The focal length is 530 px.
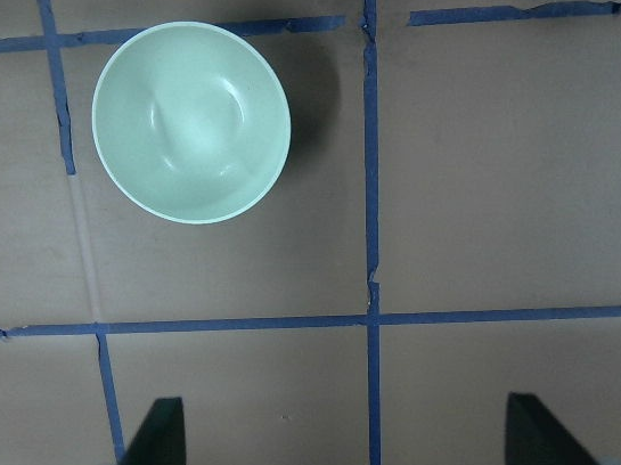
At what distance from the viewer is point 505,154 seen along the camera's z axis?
1.332 feet

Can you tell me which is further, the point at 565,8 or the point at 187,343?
the point at 187,343

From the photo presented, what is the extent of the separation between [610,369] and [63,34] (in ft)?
1.71

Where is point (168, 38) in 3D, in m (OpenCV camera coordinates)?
(-0.095, -0.130, 0.350)

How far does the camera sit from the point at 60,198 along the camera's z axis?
0.43 metres

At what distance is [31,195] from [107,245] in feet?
0.24

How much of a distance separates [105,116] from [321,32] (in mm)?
165

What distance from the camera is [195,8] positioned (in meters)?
0.38

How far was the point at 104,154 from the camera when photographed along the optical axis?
0.36 meters

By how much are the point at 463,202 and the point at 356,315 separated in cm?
12.9

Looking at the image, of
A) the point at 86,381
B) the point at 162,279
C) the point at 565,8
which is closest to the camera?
the point at 565,8

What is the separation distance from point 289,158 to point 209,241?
0.315ft

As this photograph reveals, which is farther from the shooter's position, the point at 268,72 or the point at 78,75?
the point at 78,75

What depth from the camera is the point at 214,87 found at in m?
0.39

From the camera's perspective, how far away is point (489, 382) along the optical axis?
1.533 feet

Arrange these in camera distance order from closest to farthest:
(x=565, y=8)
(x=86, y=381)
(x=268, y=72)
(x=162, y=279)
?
(x=268, y=72), (x=565, y=8), (x=162, y=279), (x=86, y=381)

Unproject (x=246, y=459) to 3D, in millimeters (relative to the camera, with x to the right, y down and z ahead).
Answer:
(-60, 212, 500)

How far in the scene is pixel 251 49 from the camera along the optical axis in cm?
33.7

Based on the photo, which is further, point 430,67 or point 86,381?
point 86,381

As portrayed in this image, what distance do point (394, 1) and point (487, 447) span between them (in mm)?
390

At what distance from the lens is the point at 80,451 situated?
503mm

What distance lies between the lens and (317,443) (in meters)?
0.49

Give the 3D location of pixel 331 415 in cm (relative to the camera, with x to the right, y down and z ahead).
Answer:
(1.8, 16.4, 48.2)
